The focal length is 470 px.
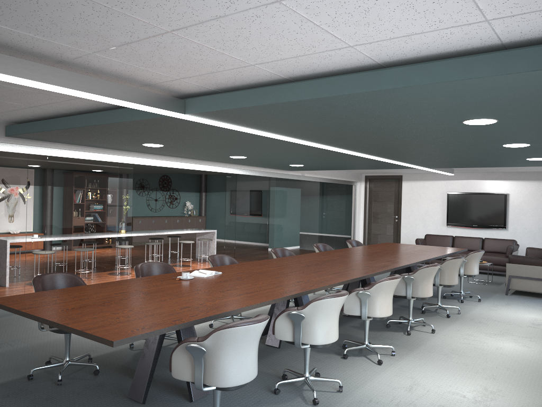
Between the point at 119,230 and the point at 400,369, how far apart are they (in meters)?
4.31

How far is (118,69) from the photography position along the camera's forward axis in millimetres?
2932

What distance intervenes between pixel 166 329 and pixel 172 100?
170 cm

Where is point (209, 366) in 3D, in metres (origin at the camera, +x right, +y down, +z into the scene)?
(-0.33, 0.87, 2.51)

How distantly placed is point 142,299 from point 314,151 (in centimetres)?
335

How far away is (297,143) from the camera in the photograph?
16.8 ft

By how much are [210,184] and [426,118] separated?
12954 millimetres

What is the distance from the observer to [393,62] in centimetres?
262

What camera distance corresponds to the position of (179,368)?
8.48ft

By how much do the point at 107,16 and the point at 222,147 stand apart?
11.9ft

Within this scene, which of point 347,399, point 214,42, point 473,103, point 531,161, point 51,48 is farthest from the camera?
point 531,161

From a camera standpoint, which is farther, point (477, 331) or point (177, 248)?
point (177, 248)

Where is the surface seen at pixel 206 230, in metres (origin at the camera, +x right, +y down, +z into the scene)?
(-1.45, 0.60, 10.50)

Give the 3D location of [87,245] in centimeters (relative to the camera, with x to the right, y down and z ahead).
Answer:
(-244, 56, 622)

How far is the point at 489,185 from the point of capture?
10.8 metres

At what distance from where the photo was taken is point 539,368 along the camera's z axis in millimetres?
4109

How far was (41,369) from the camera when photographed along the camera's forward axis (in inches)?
140

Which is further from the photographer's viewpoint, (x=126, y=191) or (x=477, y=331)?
(x=126, y=191)

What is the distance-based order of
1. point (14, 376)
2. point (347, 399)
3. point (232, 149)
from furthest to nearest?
point (232, 149) > point (14, 376) > point (347, 399)

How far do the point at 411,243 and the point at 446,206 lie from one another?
1299mm

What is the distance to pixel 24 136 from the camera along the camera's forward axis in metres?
5.17

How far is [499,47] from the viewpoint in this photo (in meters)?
2.33

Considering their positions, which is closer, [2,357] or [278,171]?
[2,357]
